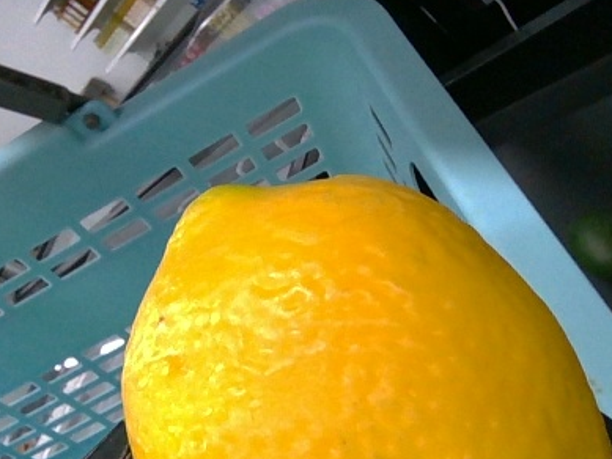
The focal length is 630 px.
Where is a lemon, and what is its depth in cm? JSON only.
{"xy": [370, 447], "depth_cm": 6.4}
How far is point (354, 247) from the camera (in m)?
0.072
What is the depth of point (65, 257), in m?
0.284
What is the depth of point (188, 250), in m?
0.082
